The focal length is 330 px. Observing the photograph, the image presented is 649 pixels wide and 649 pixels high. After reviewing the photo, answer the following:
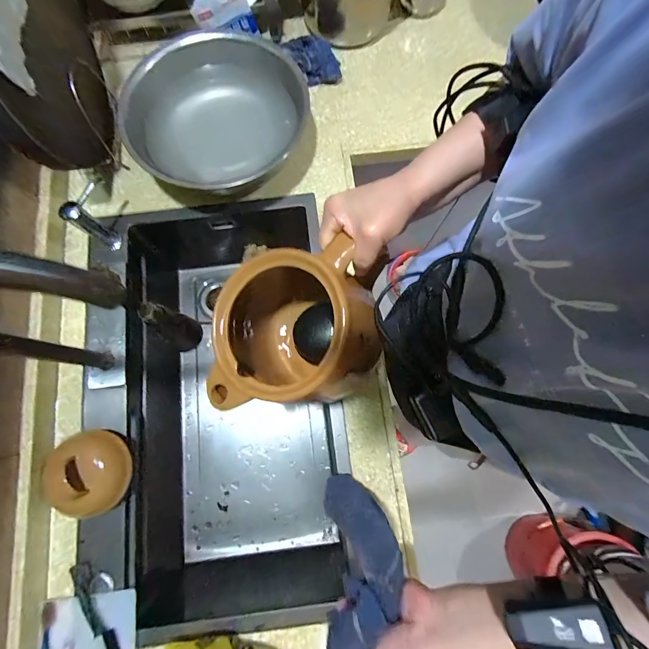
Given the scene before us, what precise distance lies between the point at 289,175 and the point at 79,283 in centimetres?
51.7

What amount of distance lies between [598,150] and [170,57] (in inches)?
29.91

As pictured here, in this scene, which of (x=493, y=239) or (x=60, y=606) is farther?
(x=60, y=606)

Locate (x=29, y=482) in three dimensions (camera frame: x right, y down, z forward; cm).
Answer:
(-45.4, 24.3, 50.8)

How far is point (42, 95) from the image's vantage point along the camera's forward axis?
1.548ft

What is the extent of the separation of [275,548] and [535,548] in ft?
2.96

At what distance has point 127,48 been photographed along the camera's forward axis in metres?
0.73

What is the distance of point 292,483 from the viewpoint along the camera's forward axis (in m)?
0.74

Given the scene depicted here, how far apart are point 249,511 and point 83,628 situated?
0.999 ft

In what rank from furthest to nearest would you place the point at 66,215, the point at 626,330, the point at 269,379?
the point at 66,215 → the point at 269,379 → the point at 626,330

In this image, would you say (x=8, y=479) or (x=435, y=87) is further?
(x=435, y=87)

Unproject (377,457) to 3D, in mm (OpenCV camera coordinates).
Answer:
(89, 224, 556)

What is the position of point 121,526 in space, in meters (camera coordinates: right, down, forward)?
(-0.346, 0.344, 0.562)

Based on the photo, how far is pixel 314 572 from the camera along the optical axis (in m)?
0.59

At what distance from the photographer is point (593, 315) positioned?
19.1cm

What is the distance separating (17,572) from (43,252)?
0.51 m

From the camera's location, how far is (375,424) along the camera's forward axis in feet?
1.86

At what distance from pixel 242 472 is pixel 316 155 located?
712 mm

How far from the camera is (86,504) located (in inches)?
19.56

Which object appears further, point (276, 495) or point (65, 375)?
point (276, 495)

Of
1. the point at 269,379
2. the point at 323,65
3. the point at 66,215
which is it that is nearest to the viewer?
the point at 269,379

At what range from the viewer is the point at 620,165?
0.563ft

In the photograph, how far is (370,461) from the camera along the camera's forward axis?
1.822 feet
